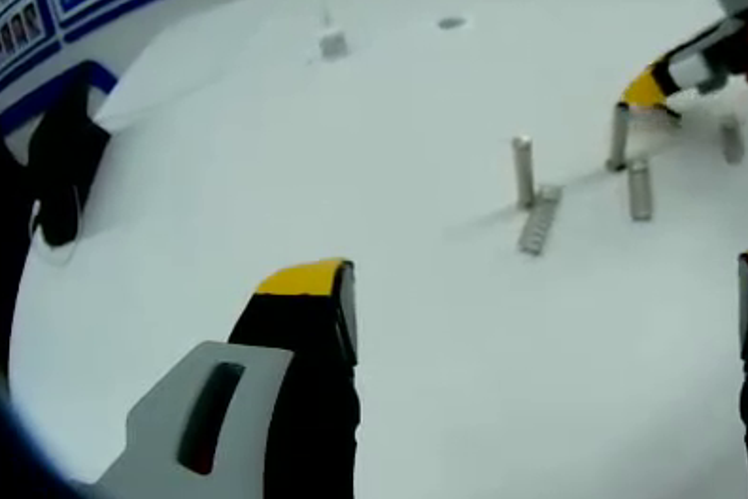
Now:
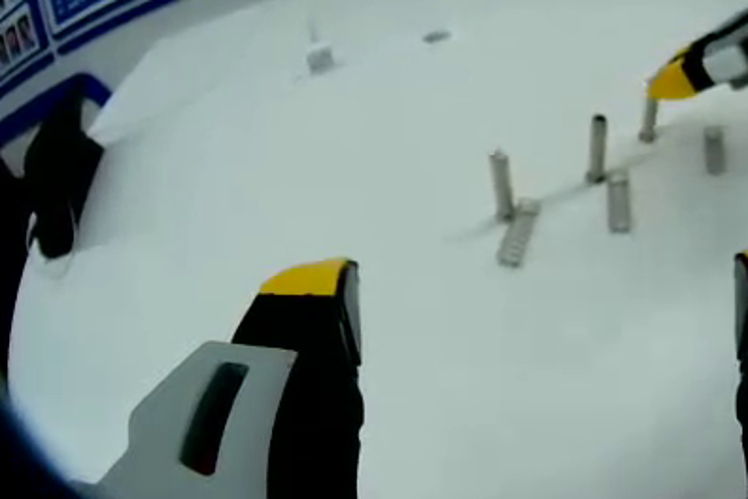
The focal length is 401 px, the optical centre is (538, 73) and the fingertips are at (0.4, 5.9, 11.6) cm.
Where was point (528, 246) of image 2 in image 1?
[549, 234]
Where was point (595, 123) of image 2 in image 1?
[618, 110]
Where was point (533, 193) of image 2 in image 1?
[554, 180]
